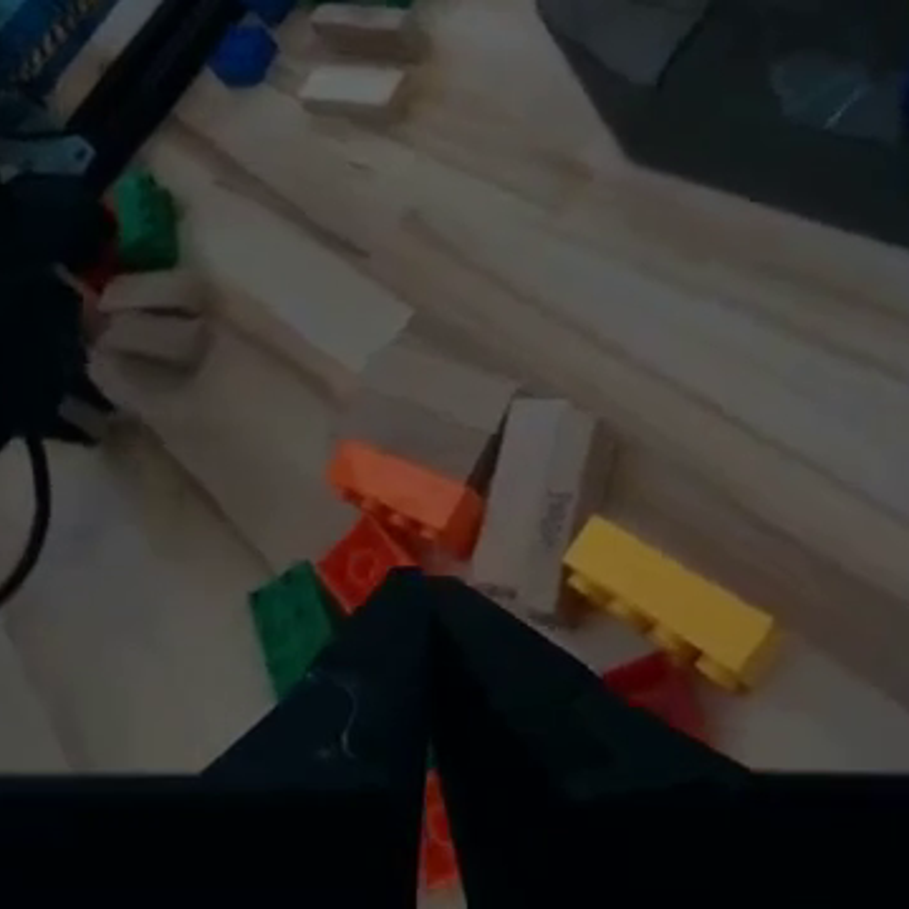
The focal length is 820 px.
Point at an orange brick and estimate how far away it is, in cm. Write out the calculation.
Pixel: (427, 506)
Edge pixels: (392, 529), (417, 466)
Size in the image = sqrt((417 - 392)**2 + (529 - 466)**2) = 68 px
True size ~ 2.7 cm
Distance = focal length * true size / size in the image = 820 * 2.7 / 68 = 32.6 cm
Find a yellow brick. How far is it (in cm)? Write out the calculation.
Pixel: (690, 607)
Edge pixels: (579, 533), (769, 658)
Size in the image = sqrt((769 - 579)**2 + (658 - 533)**2) = 227 px
True size ~ 6.7 cm
Distance = focal length * true size / size in the image = 820 * 6.7 / 227 = 24.2 cm
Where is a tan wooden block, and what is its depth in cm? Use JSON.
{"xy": [551, 475], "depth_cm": 29.9}
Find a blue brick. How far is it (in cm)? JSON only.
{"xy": [248, 49], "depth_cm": 53.7}
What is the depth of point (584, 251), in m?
0.356
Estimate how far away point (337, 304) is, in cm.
42.2
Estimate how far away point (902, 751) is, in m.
0.233
